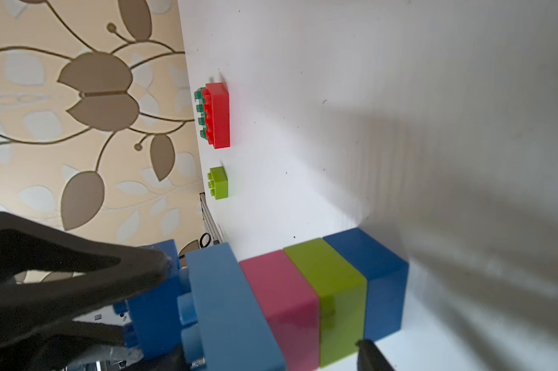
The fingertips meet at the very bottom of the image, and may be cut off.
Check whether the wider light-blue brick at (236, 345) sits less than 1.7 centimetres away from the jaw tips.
no
